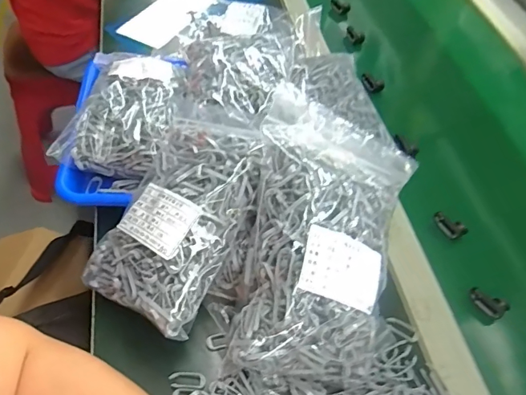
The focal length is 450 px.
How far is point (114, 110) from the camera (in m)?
0.486
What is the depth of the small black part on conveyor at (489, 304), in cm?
44.3
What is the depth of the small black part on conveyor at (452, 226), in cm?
49.6
